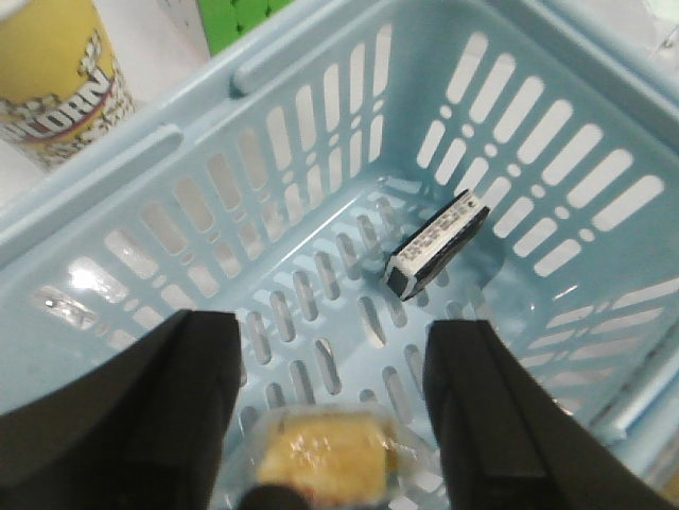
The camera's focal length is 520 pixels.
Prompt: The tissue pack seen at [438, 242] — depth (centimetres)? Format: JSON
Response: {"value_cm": 33.8}

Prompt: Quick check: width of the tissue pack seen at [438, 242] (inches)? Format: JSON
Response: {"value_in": 1.2}

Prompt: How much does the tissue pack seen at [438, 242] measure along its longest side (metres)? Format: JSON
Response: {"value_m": 0.084}

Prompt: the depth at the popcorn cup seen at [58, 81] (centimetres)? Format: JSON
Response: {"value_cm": 30.5}

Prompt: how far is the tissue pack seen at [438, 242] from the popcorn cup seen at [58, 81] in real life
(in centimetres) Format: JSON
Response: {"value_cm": 24.8}

